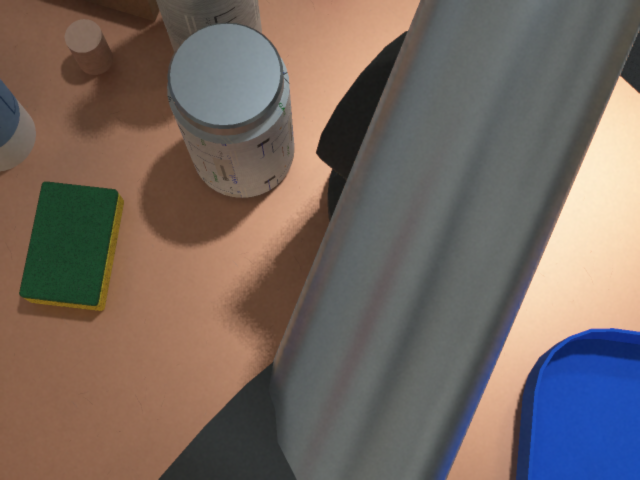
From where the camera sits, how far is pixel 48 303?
675 mm

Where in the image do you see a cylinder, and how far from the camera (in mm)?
[89,46], 695 mm

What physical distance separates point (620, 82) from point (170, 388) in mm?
437

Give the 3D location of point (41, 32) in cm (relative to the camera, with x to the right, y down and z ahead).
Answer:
(-23.3, -17.3, 74.3)

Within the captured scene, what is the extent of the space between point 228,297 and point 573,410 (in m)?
0.27

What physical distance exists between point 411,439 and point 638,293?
425 millimetres

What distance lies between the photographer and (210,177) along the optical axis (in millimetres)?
670

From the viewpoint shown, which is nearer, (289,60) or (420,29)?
(420,29)

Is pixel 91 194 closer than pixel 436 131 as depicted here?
No

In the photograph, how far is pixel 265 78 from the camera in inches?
22.68

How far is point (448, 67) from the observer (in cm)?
31.2

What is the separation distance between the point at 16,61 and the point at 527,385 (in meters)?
0.48

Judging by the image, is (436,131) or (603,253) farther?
(603,253)

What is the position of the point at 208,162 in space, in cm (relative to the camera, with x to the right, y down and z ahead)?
(-7.9, -5.5, 63.3)

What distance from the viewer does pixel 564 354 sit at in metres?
0.67

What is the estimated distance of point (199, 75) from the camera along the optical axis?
57.7cm

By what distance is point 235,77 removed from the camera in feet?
1.89

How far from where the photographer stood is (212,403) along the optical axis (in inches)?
26.16
